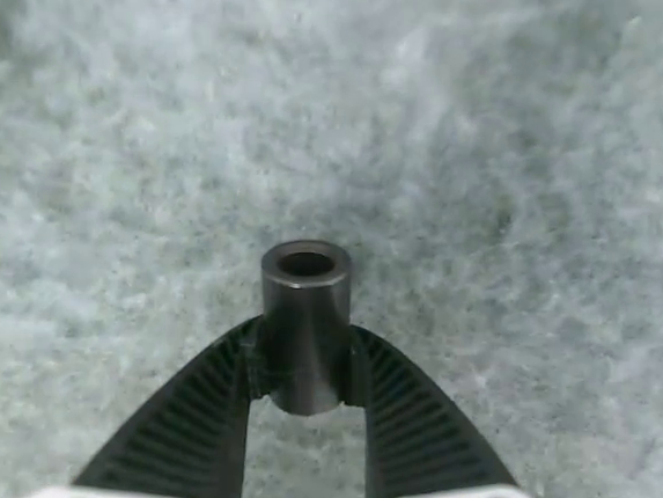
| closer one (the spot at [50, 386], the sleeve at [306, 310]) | the sleeve at [306, 310] |
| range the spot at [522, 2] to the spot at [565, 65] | 19 mm |
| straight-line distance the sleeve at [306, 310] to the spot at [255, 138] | 49 mm |
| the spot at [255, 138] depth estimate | 130 mm |
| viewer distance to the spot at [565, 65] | 131 mm |
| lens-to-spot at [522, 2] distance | 129 mm |
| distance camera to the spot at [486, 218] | 135 mm |
